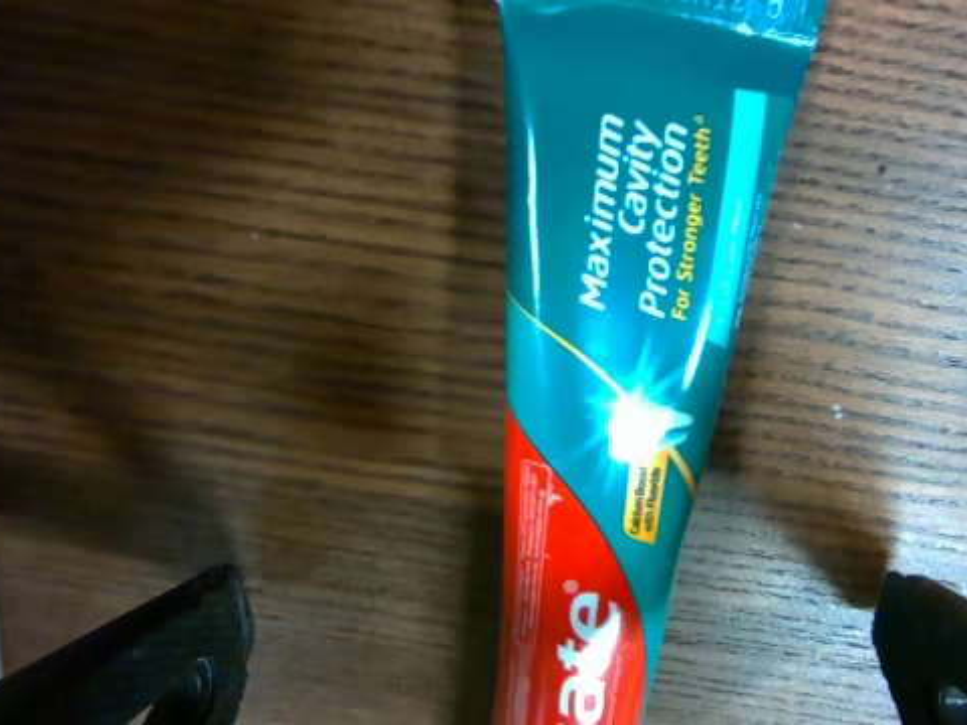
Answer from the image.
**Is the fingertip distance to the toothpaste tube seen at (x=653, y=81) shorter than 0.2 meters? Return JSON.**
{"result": true}

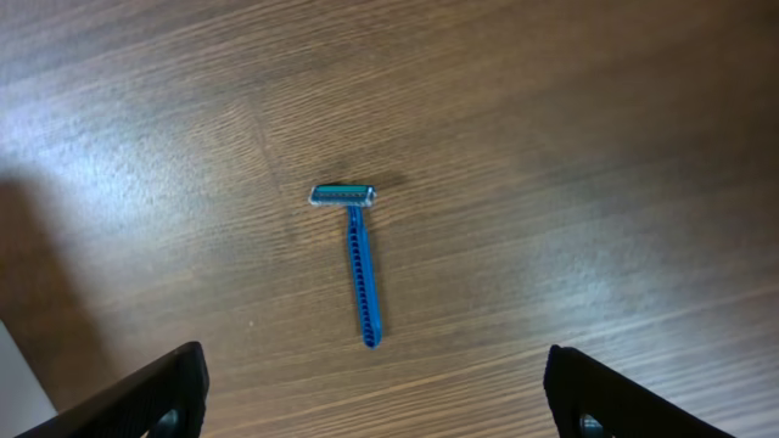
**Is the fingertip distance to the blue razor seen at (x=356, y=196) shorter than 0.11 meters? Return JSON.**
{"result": false}

